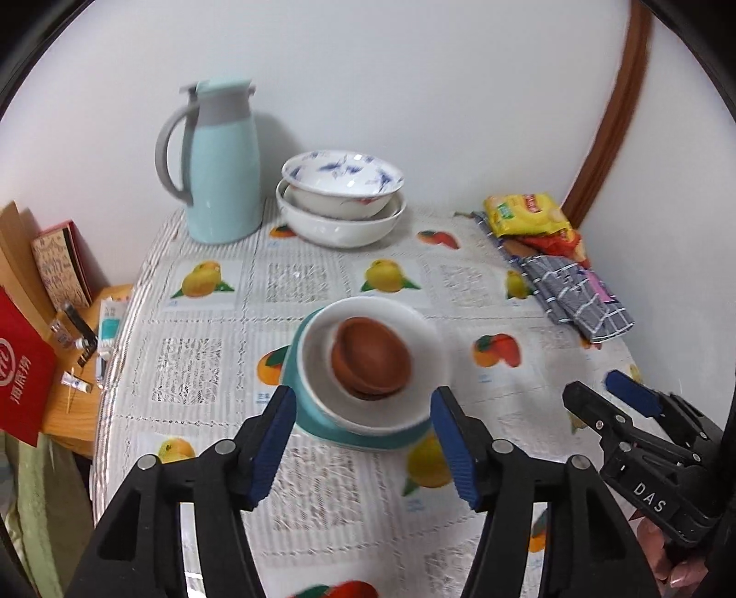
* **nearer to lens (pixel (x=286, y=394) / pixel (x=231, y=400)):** pixel (x=286, y=394)
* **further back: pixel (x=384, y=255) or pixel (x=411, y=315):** pixel (x=384, y=255)
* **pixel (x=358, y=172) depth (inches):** 17.4
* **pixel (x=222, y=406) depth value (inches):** 9.3
